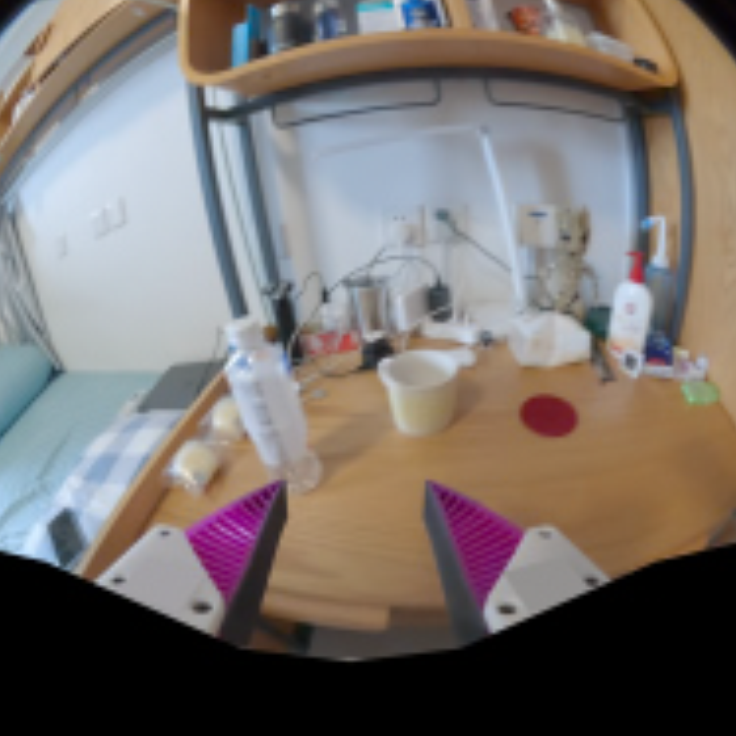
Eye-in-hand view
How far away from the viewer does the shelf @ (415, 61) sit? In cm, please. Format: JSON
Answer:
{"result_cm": 35.1}
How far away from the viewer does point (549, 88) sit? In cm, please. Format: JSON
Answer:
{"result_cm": 41.7}
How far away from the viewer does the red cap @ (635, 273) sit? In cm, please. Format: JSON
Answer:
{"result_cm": 47.2}
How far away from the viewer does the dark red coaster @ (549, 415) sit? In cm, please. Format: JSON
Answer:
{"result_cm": 46.2}
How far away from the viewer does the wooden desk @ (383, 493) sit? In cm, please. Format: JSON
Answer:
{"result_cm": 39.8}
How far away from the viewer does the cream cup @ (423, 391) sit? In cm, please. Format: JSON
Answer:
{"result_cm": 43.8}
